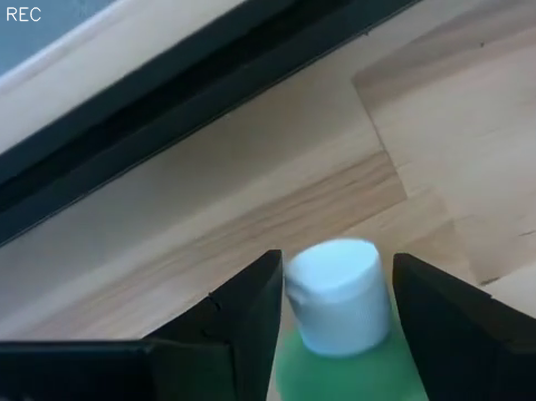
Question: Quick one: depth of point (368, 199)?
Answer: Depth: 11.7cm.

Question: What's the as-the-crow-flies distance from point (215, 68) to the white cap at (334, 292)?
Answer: It comes to 6.6cm.

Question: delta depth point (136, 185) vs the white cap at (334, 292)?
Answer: My estimate is 2.8cm.

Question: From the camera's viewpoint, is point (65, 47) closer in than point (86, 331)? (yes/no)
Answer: Yes

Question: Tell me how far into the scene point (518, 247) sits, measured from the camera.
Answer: It's roughly 11.7cm from the lens.

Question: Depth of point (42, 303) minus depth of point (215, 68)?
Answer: By about 4.3cm.

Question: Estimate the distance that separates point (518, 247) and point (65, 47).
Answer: 15.9cm or so.

